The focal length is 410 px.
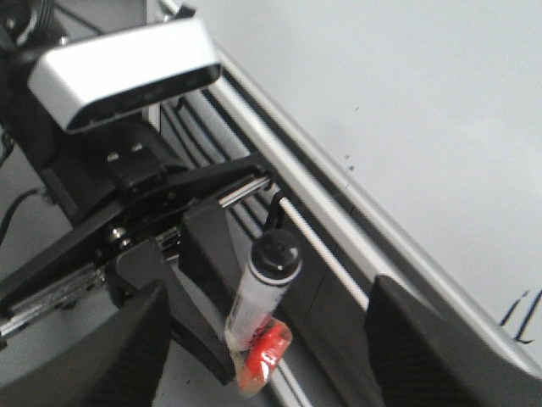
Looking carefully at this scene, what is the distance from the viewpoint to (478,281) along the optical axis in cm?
30.4

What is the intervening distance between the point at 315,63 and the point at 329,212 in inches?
5.86

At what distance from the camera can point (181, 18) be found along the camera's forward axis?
0.170 m

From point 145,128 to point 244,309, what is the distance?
116 mm

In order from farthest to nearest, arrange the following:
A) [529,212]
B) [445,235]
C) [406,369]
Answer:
[445,235] → [529,212] → [406,369]

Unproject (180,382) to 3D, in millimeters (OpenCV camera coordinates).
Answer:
(-239, 477, 1061)

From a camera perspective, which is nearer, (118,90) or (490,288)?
(118,90)

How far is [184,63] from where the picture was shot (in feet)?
0.537

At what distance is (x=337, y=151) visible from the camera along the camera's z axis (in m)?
0.401

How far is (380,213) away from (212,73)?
0.236 meters

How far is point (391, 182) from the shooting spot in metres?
0.351

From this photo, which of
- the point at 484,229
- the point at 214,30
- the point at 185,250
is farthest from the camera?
the point at 214,30

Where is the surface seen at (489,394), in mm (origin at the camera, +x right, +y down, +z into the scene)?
(33, 31, 65)

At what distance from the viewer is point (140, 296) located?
3.86 inches

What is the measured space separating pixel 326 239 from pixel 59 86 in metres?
0.361

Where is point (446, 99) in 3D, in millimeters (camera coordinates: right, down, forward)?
(119, -66, 290)

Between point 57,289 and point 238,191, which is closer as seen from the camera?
point 57,289

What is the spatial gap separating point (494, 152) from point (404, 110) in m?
0.077

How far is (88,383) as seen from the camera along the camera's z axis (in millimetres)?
66

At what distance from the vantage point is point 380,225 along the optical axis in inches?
14.54

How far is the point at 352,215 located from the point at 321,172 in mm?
55

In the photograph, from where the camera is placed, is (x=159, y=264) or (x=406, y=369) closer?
(x=406, y=369)

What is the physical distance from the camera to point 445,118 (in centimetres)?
29.4
